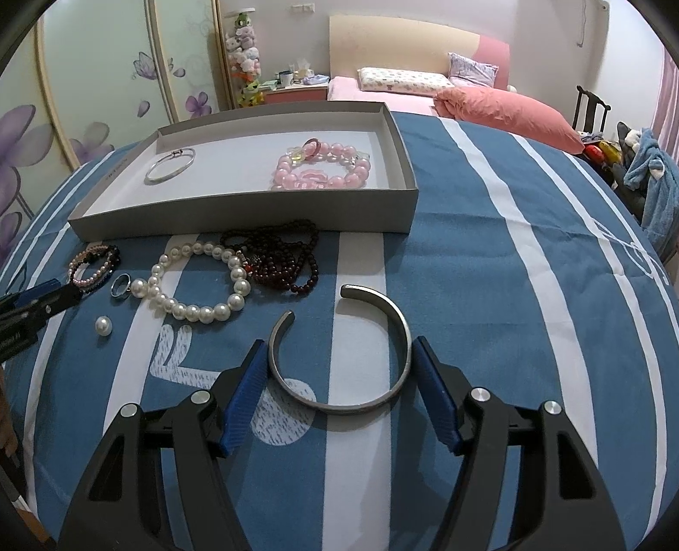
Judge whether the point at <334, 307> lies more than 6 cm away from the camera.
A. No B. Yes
B
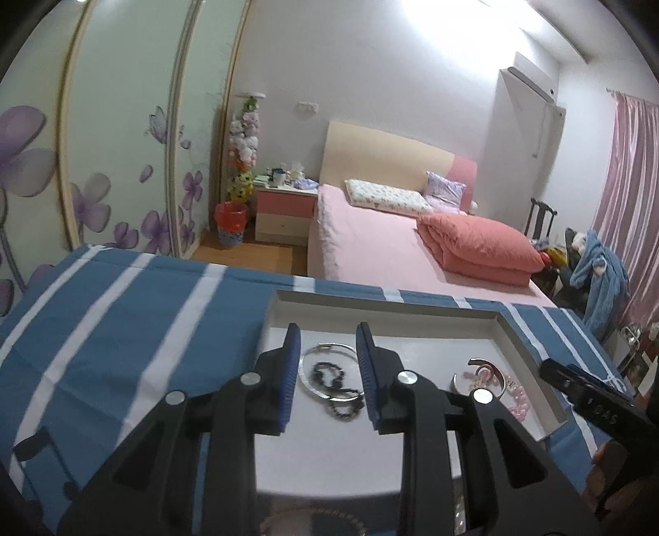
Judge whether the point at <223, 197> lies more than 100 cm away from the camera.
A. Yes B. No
A
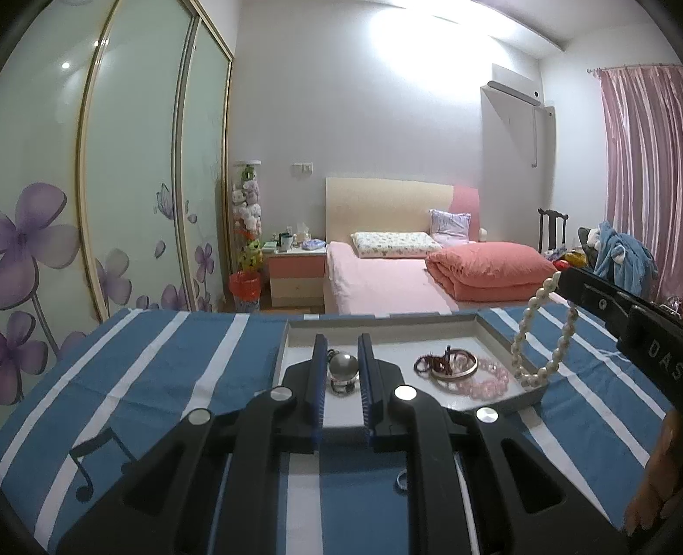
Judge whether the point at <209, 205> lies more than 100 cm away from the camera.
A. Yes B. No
A
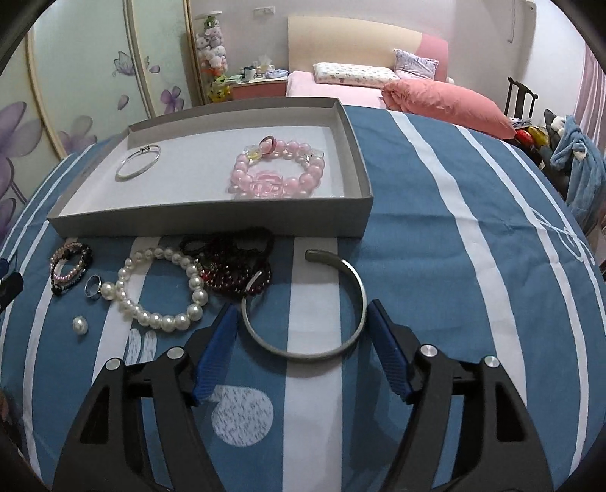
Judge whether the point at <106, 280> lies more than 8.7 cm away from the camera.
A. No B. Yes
B
